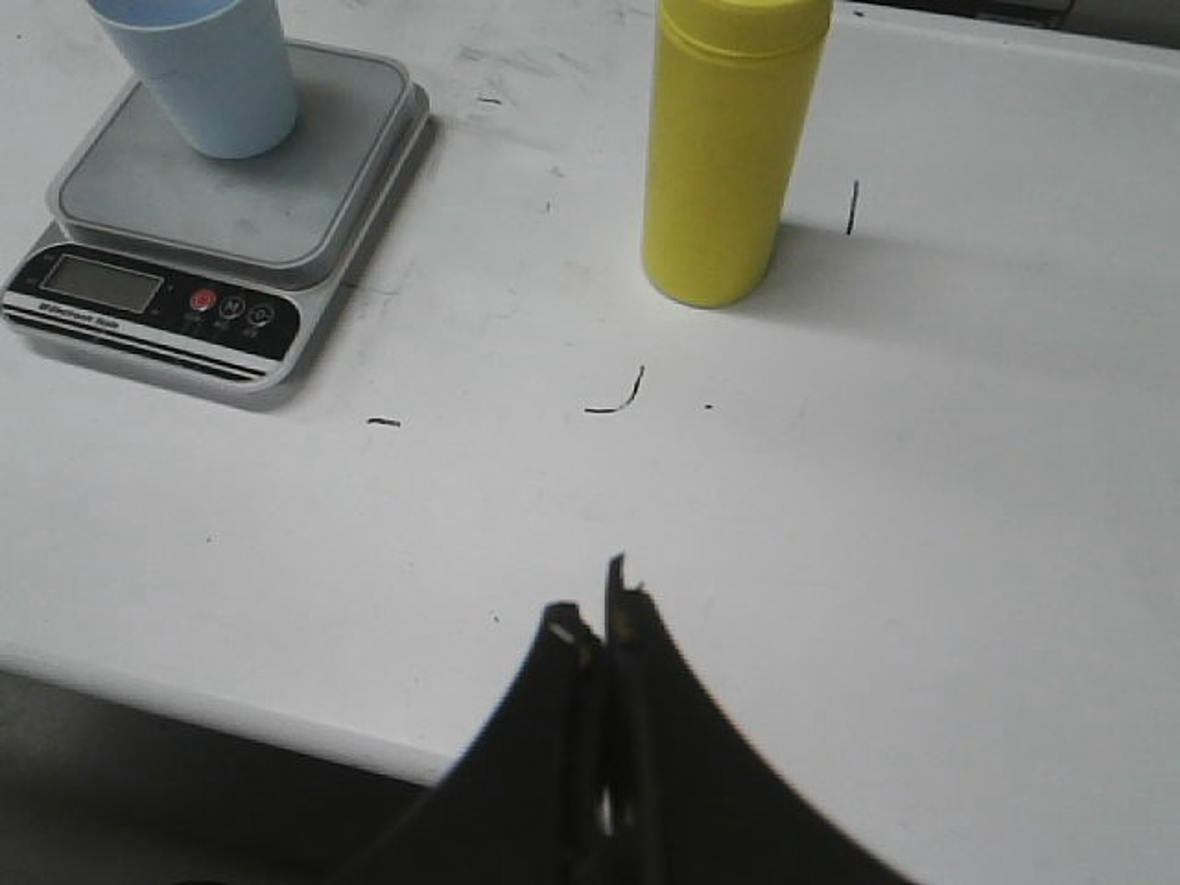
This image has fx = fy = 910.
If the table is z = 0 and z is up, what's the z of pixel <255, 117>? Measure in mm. around 63 mm
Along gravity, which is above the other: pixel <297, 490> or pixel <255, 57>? pixel <255, 57>
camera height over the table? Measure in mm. around 354 mm
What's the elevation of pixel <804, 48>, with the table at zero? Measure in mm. around 142 mm
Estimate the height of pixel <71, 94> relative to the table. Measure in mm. around 0 mm
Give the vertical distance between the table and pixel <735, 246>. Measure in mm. around 43 mm
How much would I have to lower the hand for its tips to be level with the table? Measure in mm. around 237 mm
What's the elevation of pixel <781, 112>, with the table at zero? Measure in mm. around 115 mm
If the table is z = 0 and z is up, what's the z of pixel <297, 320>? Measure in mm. around 22 mm
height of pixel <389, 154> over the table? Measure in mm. around 26 mm
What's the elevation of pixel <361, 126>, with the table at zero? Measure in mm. around 37 mm
